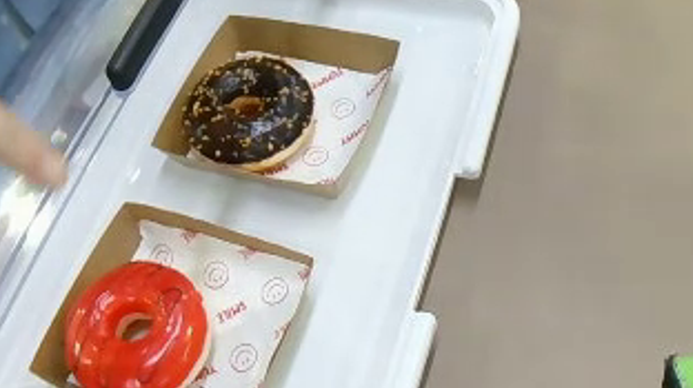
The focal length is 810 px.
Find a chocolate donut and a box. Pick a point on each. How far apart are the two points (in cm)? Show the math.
Chocolate donut: pixel (249, 109), depth ≈ 55.1 cm
Box: pixel (363, 54), depth ≈ 58.2 cm
Difference in the image plane ≈ 8.9 cm
Depth difference = 58.2 − 55.1 = 3.1 cm
Distance = √(difference in the image plane² + depth difference²) = √(8.9² + 3.1²) = 9.4 cm
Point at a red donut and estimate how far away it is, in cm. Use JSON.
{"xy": [136, 371], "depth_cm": 43.8}
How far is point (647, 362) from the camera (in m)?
0.44
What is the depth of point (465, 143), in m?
0.52
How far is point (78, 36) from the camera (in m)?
0.38
